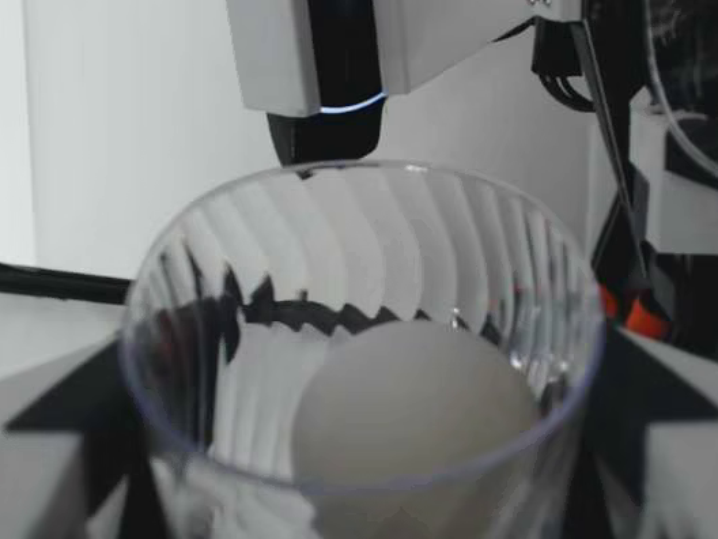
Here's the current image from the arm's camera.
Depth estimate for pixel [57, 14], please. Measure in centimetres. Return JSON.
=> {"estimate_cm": 76.6}
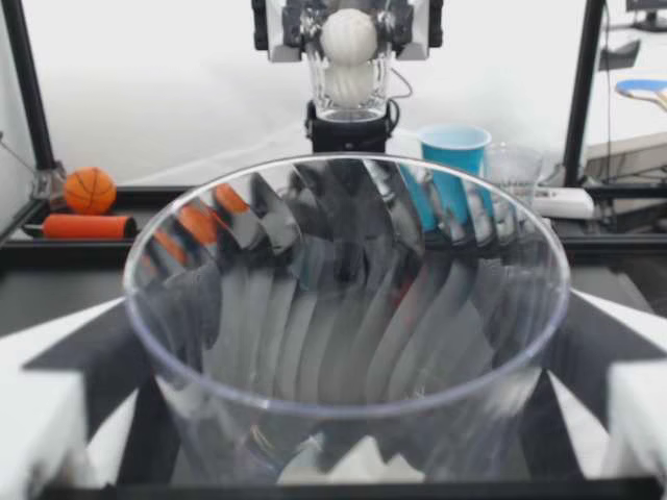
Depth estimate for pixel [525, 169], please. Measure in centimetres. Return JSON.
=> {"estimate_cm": 82.0}
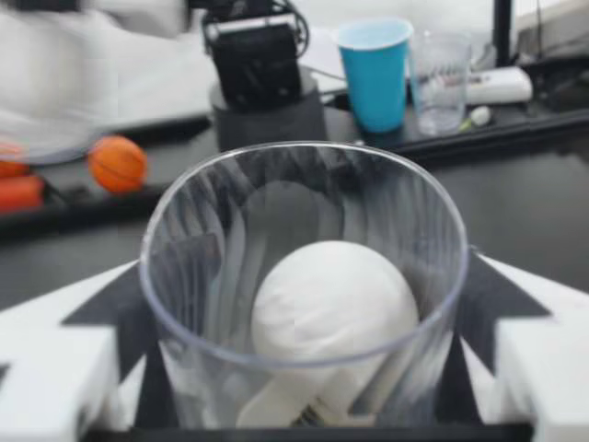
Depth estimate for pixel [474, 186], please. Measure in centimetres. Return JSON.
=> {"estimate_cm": 59.8}
